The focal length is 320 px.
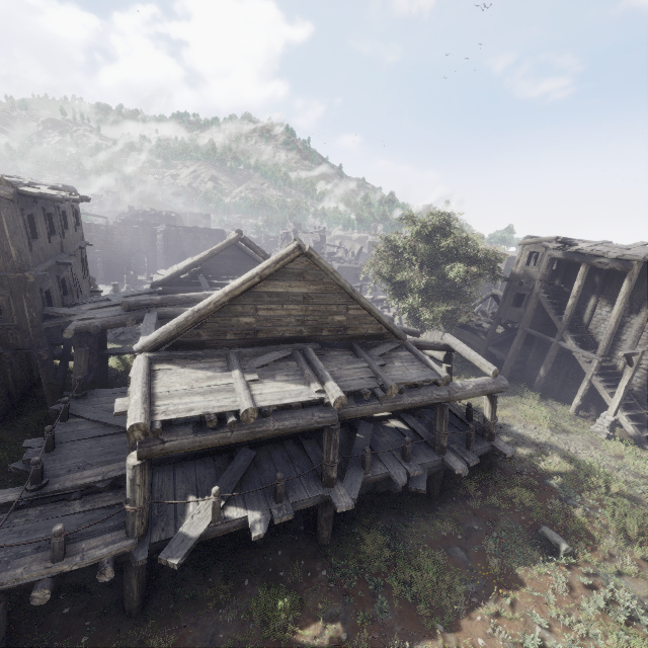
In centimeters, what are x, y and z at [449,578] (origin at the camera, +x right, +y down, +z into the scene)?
(318, 647, 823)

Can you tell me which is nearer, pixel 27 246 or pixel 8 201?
pixel 8 201

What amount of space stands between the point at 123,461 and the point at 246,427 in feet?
13.8

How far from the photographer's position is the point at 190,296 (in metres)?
14.0

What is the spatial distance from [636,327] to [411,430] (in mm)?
15870

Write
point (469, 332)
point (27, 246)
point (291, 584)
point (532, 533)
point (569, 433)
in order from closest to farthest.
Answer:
point (291, 584) < point (532, 533) < point (27, 246) < point (569, 433) < point (469, 332)

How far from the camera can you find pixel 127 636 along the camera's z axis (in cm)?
676

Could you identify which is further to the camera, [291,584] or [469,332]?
[469,332]

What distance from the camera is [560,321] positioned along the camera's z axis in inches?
779

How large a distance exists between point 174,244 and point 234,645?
44.3 metres

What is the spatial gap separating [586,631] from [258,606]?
7111 mm

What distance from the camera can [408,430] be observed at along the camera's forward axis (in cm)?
1178

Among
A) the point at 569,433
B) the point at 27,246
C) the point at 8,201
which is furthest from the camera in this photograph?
the point at 569,433

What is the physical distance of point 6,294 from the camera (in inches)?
429

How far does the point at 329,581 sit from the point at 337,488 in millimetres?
2097

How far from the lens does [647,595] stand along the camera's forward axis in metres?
7.57

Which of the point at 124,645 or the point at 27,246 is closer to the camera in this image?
the point at 124,645

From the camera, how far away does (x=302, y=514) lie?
10.2m

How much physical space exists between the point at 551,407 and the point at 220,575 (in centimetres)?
1883

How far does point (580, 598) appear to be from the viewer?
7.61m

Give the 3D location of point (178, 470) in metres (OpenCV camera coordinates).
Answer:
(-3.95, 3.98, 8.81)

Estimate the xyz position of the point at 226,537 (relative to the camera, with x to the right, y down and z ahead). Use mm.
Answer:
(-2792, 6090, 9258)

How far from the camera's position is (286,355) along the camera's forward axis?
9273mm
